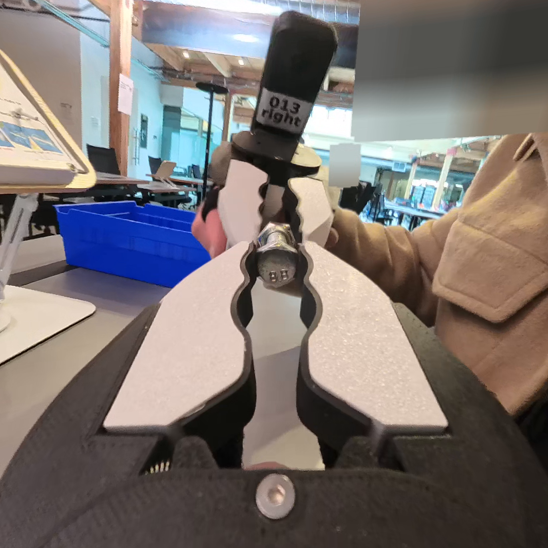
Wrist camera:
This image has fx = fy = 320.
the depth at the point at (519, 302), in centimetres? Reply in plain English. I'd estimate 23.3 centimeters.
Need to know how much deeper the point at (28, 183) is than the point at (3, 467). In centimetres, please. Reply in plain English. Just about 12.4 centimeters.
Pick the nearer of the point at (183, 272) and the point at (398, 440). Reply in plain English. It's the point at (398, 440).
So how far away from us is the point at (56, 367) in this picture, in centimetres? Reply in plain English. It's roughly 30.8 centimeters from the lens.
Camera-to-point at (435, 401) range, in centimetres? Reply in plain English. Looks like 6.6 centimeters.
